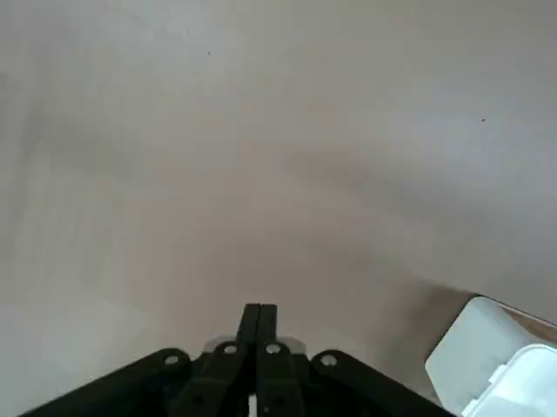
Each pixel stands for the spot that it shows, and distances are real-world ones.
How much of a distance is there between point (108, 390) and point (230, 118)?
0.312m

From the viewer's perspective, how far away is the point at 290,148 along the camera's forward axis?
0.374 metres

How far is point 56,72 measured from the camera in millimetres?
346

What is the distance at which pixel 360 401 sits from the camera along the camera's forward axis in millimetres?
87

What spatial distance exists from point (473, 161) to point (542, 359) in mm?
220

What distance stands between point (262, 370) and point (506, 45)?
15.83 inches

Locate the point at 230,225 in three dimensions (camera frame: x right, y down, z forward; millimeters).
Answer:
(-59, 14, 403)

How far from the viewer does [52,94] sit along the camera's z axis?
1.160ft

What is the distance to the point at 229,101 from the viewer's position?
357mm

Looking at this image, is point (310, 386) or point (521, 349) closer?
point (310, 386)

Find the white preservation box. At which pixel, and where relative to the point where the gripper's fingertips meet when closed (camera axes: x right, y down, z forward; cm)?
[496,366], offset (23.6, 11.1, 19.6)

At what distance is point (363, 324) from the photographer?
450 millimetres

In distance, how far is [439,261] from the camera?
0.420 meters

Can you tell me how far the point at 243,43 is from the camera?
13.34 inches

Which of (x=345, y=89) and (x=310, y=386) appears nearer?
(x=310, y=386)

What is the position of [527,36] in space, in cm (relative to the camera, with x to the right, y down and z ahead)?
(24.9, -17.9, 33.7)

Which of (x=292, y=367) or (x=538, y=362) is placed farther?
(x=538, y=362)

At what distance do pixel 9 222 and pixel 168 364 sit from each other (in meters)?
0.418
